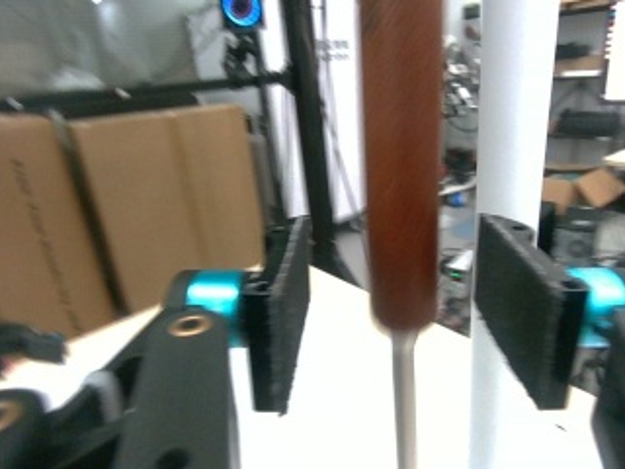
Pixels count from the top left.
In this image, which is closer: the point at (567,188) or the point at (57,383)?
The point at (57,383).
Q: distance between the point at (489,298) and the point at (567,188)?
254 centimeters.
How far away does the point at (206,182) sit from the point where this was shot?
204 centimeters.
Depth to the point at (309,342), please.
61 centimeters.
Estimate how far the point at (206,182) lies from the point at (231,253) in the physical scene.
38 centimeters.
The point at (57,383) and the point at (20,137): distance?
115 centimeters.
